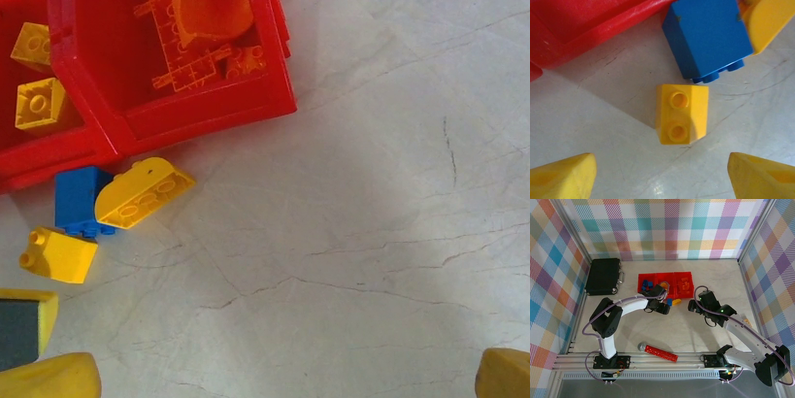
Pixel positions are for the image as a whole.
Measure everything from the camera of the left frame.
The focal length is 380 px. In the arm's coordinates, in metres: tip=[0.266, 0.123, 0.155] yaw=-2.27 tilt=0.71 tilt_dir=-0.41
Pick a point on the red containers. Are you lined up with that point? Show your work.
Red containers: pixel (217, 109)
Where the gripper would land if it went straight down: (343, 335)
Offset right in the picture ≈ -0.065 m
Offset up in the picture ≈ 0.136 m
Picture right, in the arm's axes = (cos(yaw), sin(yaw)) = (cos(-2.27), sin(-2.27)) = (-0.644, -0.765)
Picture up, in the arm's axes = (-sin(yaw), cos(yaw)) = (0.765, -0.644)
Move = offset right × picture right + offset up × picture up = -0.065 × (-0.644, -0.765) + 0.136 × (0.765, -0.644) = (0.146, -0.038) m
New position = tip + move = (0.266, 0.123) + (0.146, -0.038) = (0.412, 0.085) m
Distance to move = √(0.146² + (-0.038)²) = 0.151 m
Lined up (within 0.02 m)? 0.151 ≥ 0.02, so no
